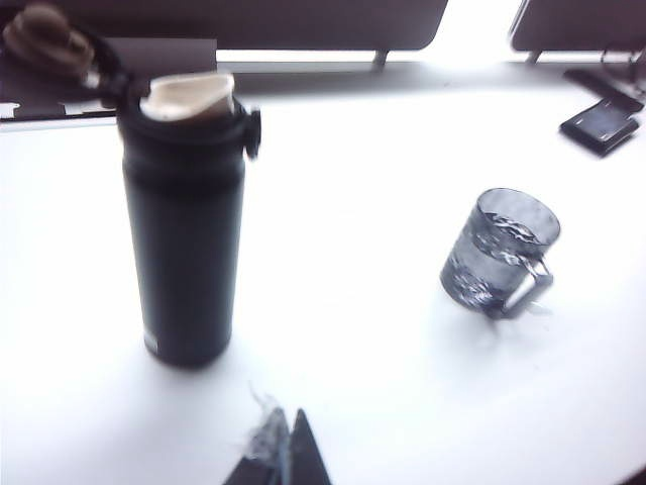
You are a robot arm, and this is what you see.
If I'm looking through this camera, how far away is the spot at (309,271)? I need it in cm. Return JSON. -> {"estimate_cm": 43.6}
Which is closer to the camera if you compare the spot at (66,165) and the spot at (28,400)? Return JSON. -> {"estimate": "spot at (28,400)"}
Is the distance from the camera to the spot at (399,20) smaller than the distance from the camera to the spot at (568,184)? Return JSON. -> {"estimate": false}
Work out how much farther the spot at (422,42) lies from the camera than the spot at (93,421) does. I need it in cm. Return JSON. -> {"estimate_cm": 53.5}
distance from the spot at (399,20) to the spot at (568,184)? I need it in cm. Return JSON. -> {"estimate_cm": 38.6}
